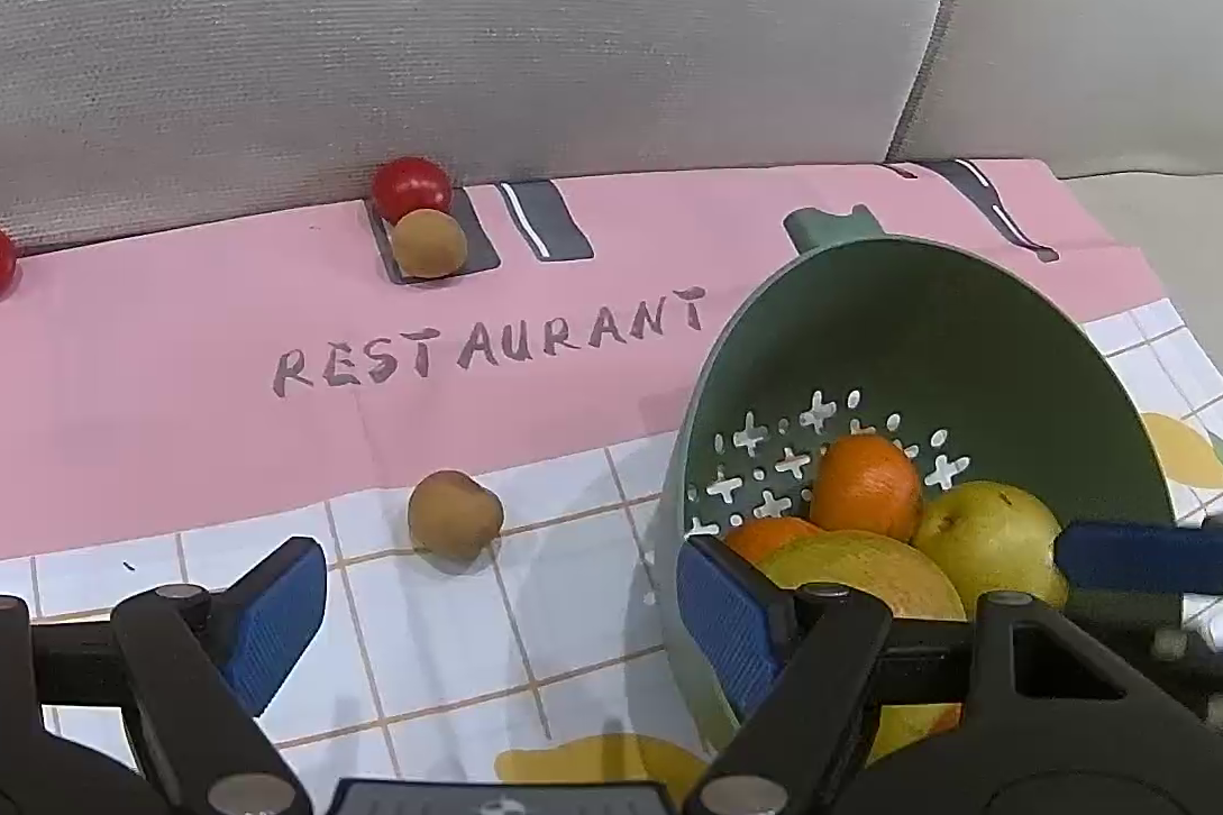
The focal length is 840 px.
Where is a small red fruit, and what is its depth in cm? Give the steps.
Pixel: (405, 183)
Edges: (372, 197), (450, 178)
Apparent span = sqrt((450 - 372)**2 + (197 - 178)**2) = 80 px
Real span ~ 3.2 cm
Distance from the camera = focal length * real span / apparent span = 840 * 3.2 / 80 = 33.6 cm
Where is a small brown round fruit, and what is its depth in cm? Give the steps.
Pixel: (455, 518)
Edges: (409, 502), (500, 529)
Apparent span = sqrt((500 - 409)**2 + (529 - 502)**2) = 95 px
Real span ~ 2.9 cm
Distance from the camera = focal length * real span / apparent span = 840 * 2.9 / 95 = 25.6 cm
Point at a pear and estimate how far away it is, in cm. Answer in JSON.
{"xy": [986, 533], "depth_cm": 23.9}
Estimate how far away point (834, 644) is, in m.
0.09
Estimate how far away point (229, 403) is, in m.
0.27
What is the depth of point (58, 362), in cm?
27.3
